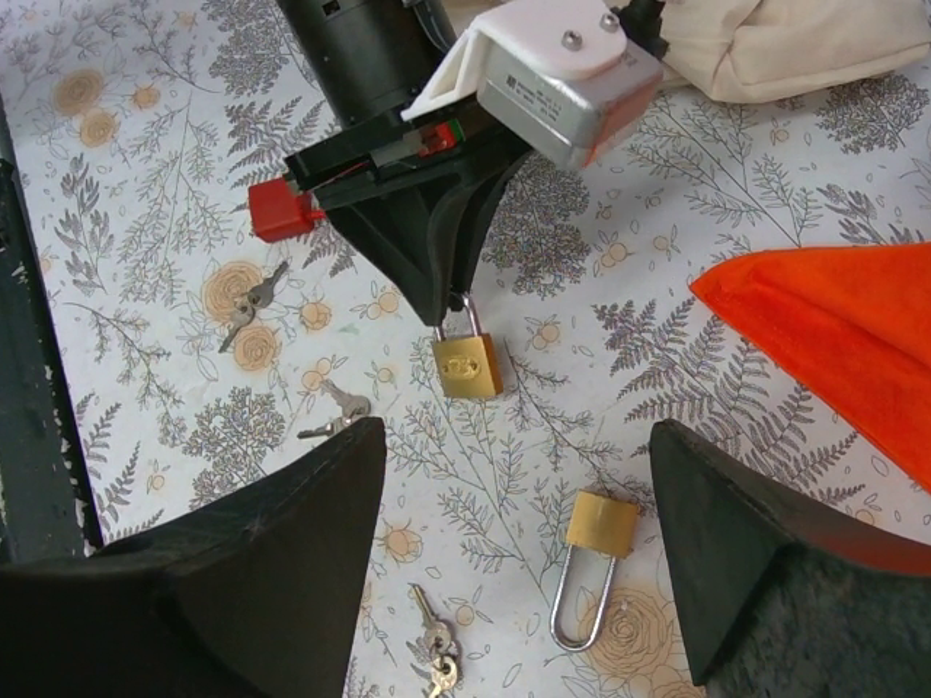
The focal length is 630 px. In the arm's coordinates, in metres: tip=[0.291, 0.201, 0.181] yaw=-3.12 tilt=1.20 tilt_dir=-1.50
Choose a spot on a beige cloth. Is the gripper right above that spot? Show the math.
Beige cloth: pixel (757, 50)
Going straight down, the gripper lands at: (567, 504)
Error right in the picture ~ 0.110 m
Error up in the picture ~ 0.226 m
Picture right, in the arm's axes = (cos(yaw), sin(yaw)) = (cos(-3.12), sin(-3.12)) = (-1.000, -0.022)
Picture up, in the arm's axes = (-sin(yaw), cos(yaw)) = (0.022, -1.000)
Move = error right * picture right + error up * picture up = 0.110 * (-1.000, -0.022) + 0.226 * (0.022, -1.000) = (-0.105, -0.228) m
Goal = tip + move = (0.291, 0.201) + (-0.105, -0.228) = (0.186, -0.027) m
Distance to move = sqrt((-0.105)**2 + (-0.228)**2) = 0.251 m
Lined up (within 0.02 m)? 0.251 >= 0.02, so no
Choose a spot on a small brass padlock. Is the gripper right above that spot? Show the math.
Small brass padlock: pixel (466, 356)
Going straight down, the gripper lands at: (567, 504)
Error right in the picture ~ -0.046 m
Error up in the picture ~ 0.070 m
Picture right, in the arm's axes = (cos(yaw), sin(yaw)) = (cos(-3.12), sin(-3.12)) = (-1.000, -0.022)
Picture up, in the arm's axes = (-sin(yaw), cos(yaw)) = (0.022, -1.000)
Move = error right * picture right + error up * picture up = -0.046 * (-1.000, -0.022) + 0.070 * (0.022, -1.000) = (0.048, -0.069) m
Goal = tip + move = (0.291, 0.201) + (0.048, -0.069) = (0.339, 0.132) m
Distance to move = sqrt(0.048**2 + (-0.069)**2) = 0.084 m
Lined up (within 0.02 m)? 0.084 >= 0.02, so no
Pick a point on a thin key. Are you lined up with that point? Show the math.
Thin key: pixel (435, 639)
Going straight down, the gripper lands at: (567, 504)
Error right in the picture ~ -0.065 m
Error up in the picture ~ -0.063 m
Picture right, in the arm's axes = (cos(yaw), sin(yaw)) = (cos(-3.12), sin(-3.12)) = (-1.000, -0.022)
Picture up, in the arm's axes = (-sin(yaw), cos(yaw)) = (0.022, -1.000)
Move = error right * picture right + error up * picture up = -0.065 * (-1.000, -0.022) + (-0.063) * (0.022, -1.000) = (0.064, 0.064) m
Goal = tip + move = (0.291, 0.201) + (0.064, 0.064) = (0.355, 0.265) m
Distance to move = sqrt(0.064**2 + 0.064**2) = 0.091 m
Lined up (within 0.02 m)? 0.091 >= 0.02, so no
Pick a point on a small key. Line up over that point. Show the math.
Small key: pixel (259, 297)
Going straight down, the gripper lands at: (567, 504)
Error right in the picture ~ -0.178 m
Error up in the picture ~ 0.123 m
Picture right, in the arm's axes = (cos(yaw), sin(yaw)) = (cos(-3.12), sin(-3.12)) = (-1.000, -0.022)
Picture up, in the arm's axes = (-sin(yaw), cos(yaw)) = (0.022, -1.000)
Move = error right * picture right + error up * picture up = -0.178 * (-1.000, -0.022) + 0.123 * (0.022, -1.000) = (0.181, -0.119) m
Goal = tip + move = (0.291, 0.201) + (0.181, -0.119) = (0.472, 0.082) m
Distance to move = sqrt(0.181**2 + (-0.119)**2) = 0.217 m
Lined up already (within 0.02 m)? 0.217 >= 0.02, so no
